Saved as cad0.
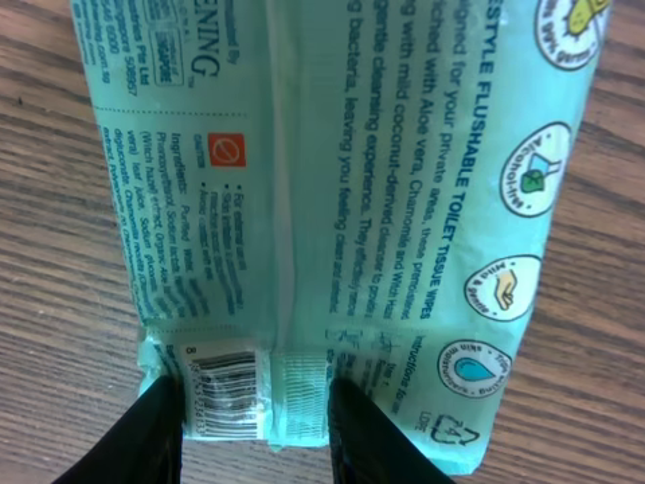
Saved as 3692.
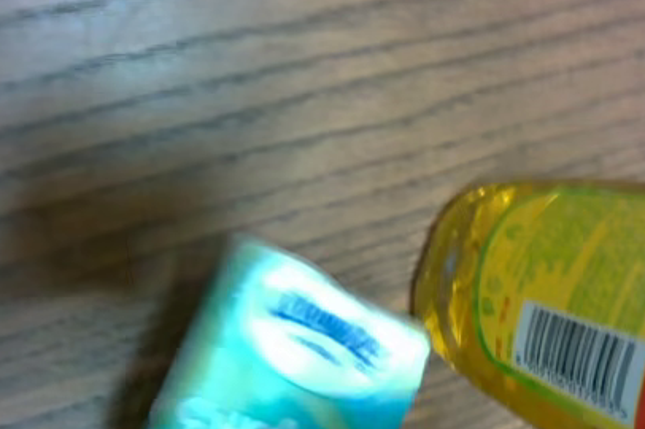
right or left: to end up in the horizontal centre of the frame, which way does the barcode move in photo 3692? left
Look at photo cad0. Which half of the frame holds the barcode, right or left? left
